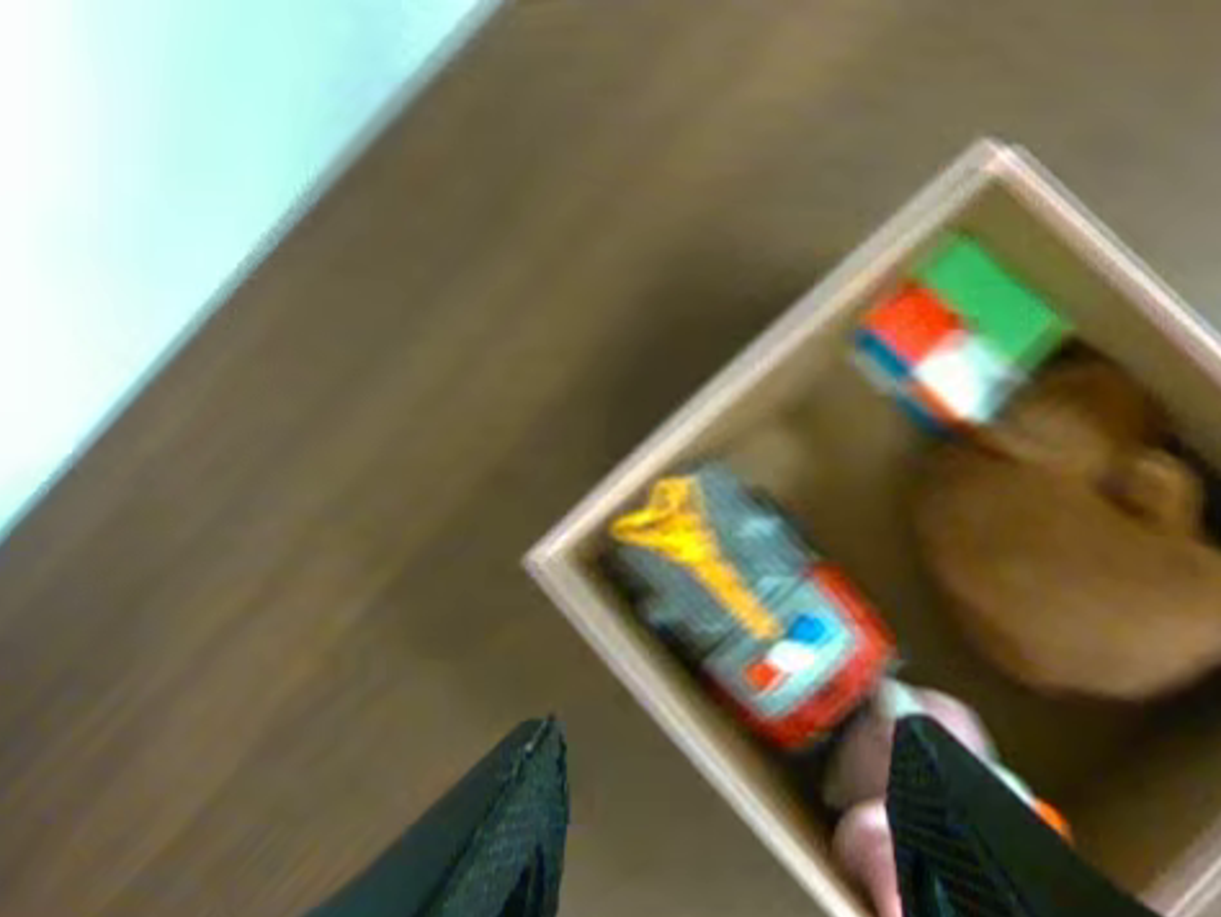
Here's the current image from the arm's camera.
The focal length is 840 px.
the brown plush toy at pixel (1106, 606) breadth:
8.5cm
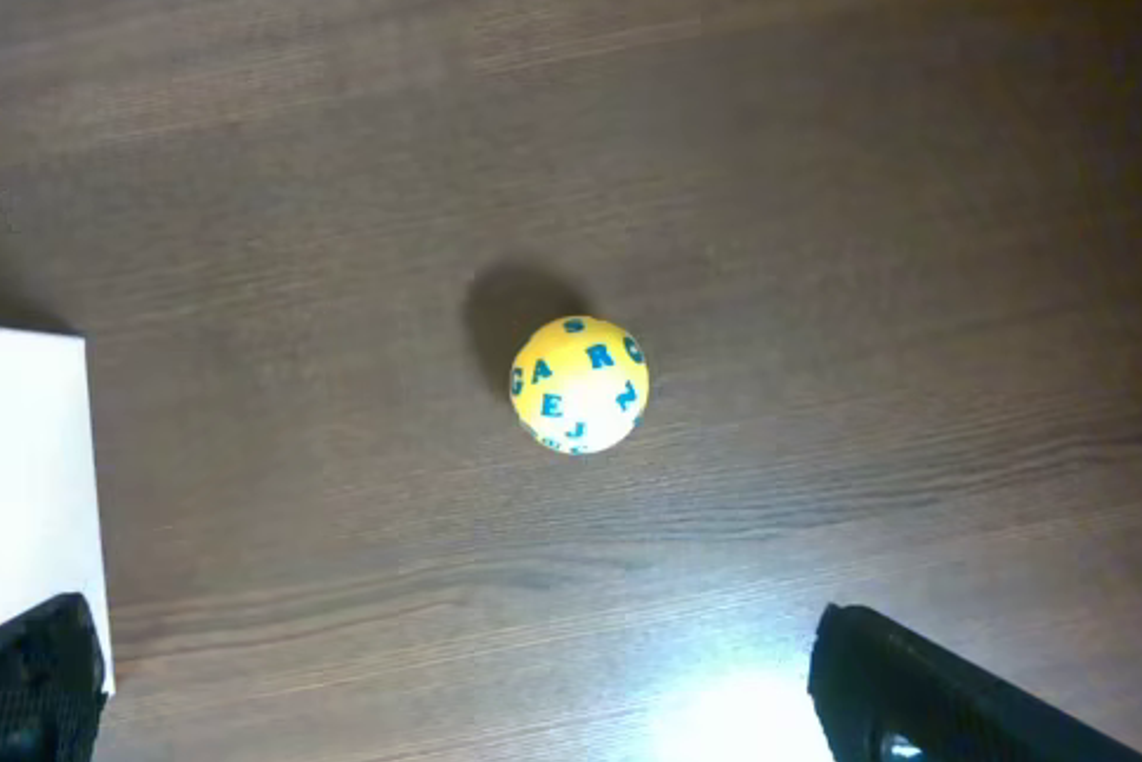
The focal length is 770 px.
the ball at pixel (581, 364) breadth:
6.3cm
